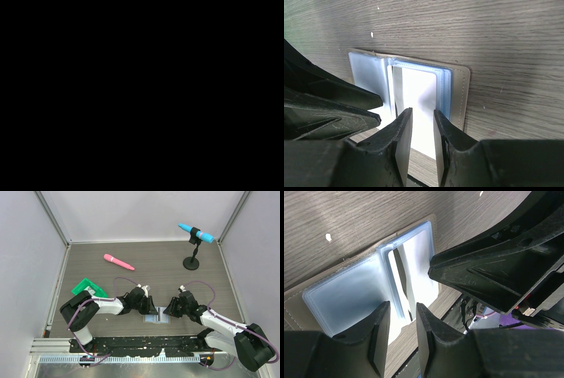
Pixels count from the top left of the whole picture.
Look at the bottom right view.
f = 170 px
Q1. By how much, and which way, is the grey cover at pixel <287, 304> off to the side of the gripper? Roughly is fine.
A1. 7 centimeters left, approximately.

